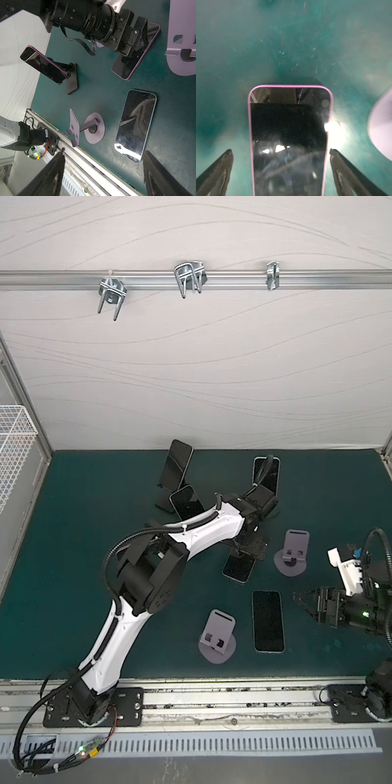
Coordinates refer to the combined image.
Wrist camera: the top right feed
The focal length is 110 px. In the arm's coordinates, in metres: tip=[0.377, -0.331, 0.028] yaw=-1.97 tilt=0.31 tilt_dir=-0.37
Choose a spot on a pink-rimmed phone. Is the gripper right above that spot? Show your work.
Pink-rimmed phone: pixel (289, 144)
Where the gripper would land: (280, 148)
Gap right in the picture ≈ 0.008 m
Gap up in the picture ≈ 0.003 m
Picture right, in the arm's axes = (cos(yaw), sin(yaw)) = (cos(-1.97), sin(-1.97)) = (-0.389, -0.921)
Picture up, in the arm's axes = (-sin(yaw), cos(yaw)) = (0.921, -0.389)
Move = gap right × picture right + gap up × picture up = 0.008 × (-0.389, -0.921) + 0.003 × (0.921, -0.389) = (0.000, -0.009) m
Target = tip + move = (0.377, -0.331) + (0.000, -0.009) = (0.377, -0.340) m
Distance to move = √(0.000² + (-0.009)²) = 0.009 m
Lined up (within 0.02 m)? 0.009 < 0.02, so yes
